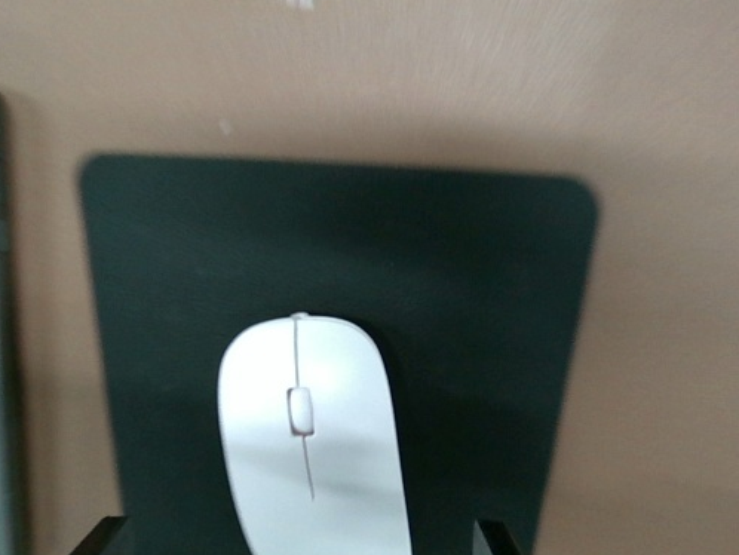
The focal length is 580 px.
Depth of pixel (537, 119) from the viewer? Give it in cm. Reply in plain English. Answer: The camera is separated from pixel (537, 119) by 16.6 centimeters.
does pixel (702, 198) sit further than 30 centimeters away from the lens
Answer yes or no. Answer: No.
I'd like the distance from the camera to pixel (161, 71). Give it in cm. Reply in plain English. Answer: The depth at pixel (161, 71) is 17.3 centimeters.
